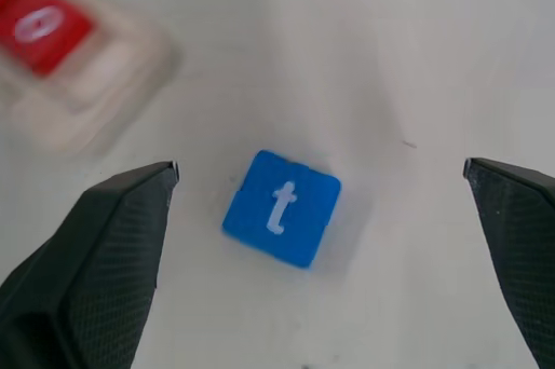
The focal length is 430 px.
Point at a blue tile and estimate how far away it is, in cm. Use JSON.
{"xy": [283, 204], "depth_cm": 14.6}
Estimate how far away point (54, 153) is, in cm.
16.7
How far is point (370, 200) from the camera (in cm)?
16.3
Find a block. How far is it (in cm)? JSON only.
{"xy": [41, 26], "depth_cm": 17.0}
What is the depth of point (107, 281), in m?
0.066
